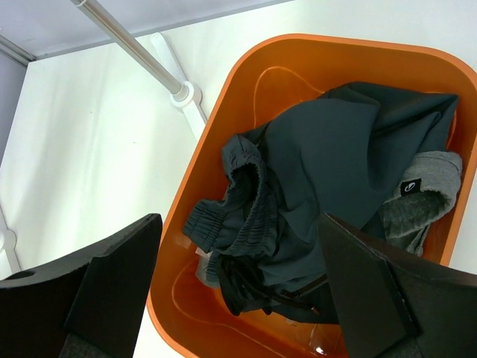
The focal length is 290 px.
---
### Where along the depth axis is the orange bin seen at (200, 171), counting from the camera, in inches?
That's 14.3in.

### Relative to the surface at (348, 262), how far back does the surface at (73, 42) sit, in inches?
Depth difference is 25.9in.

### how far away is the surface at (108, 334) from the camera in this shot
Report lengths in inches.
Somewhere near 3.6in.

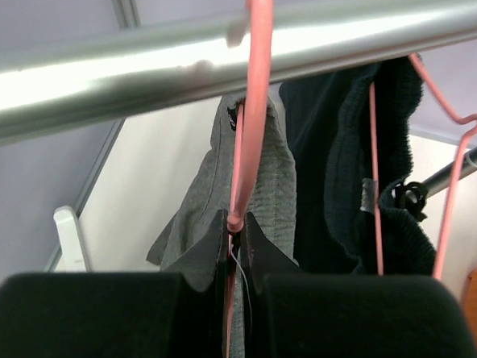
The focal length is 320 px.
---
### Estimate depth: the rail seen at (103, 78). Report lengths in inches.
Estimated at 3.3in.

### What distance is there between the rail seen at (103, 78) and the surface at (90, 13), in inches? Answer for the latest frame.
~20.5in

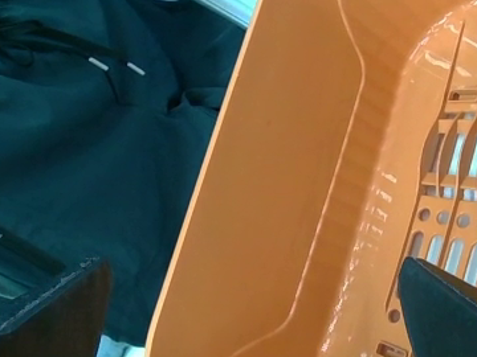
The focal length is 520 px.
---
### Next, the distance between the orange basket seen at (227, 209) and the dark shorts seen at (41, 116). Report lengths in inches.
Looks like 8.9in.

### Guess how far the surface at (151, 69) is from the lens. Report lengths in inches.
I'd estimate 25.0in.

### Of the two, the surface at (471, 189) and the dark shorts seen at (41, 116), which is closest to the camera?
Looks like the surface at (471, 189).

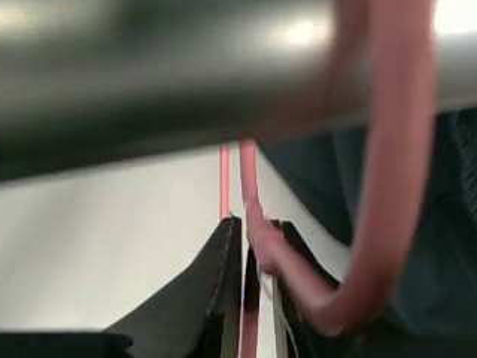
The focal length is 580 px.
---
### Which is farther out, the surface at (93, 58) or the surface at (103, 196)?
The surface at (103, 196) is farther.

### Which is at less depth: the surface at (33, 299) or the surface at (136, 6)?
the surface at (136, 6)

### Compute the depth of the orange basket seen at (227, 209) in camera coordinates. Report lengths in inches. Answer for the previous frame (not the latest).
The orange basket seen at (227, 209) sits about 13.7in away.

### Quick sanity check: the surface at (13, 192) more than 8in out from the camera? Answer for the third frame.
Yes

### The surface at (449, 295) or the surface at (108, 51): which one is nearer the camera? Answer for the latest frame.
The surface at (108, 51), by the look of it.

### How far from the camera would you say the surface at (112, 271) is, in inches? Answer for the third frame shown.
I'd say 19.6in.

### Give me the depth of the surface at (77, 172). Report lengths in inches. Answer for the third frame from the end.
Roughly 22.6in.

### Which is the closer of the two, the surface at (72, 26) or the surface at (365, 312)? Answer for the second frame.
It's the surface at (365, 312).

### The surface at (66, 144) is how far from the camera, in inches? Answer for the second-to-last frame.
The depth is 19.4in.

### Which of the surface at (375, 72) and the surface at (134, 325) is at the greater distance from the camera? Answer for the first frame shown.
The surface at (375, 72), by depth.

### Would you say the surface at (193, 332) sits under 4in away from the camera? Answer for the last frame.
Yes

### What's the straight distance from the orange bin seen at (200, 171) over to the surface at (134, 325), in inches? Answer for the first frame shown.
Roughly 10.2in.

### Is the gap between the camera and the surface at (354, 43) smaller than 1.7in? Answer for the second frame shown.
No

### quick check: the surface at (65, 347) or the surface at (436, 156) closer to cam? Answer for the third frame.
It looks like the surface at (65, 347) is nearer.

